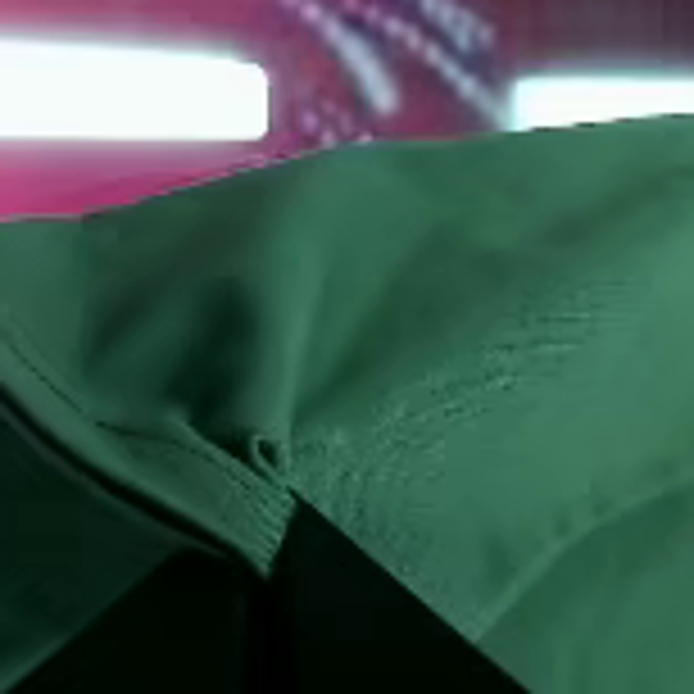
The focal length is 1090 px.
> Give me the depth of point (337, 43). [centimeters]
approximately 28.5cm
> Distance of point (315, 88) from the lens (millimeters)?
approximately 281mm
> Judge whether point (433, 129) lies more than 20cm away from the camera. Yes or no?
yes
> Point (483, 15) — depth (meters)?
approximately 0.314m
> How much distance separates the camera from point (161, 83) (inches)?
approximately 10.1in
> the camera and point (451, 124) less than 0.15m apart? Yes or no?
no
